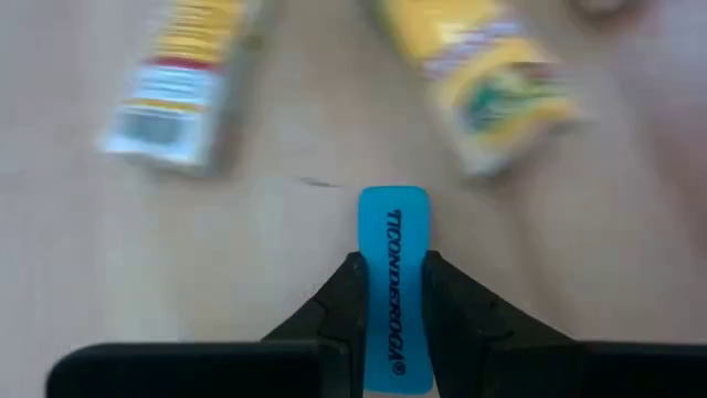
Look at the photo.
- the spot at 284,356 depth: 1.4 inches
- lens-to-spot at 460,48 distance: 3.9 inches
- lens-to-spot at 550,48 distance: 4.4 inches
- the spot at 685,98 camera distance: 4.0 inches
- estimated depth of the spot at 318,192: 4.5 inches
- line length the spot at 318,192 to the spot at 209,131: 1.5 inches
- the spot at 520,271 camera distance: 3.9 inches
- depth to the spot at 209,131: 4.4 inches
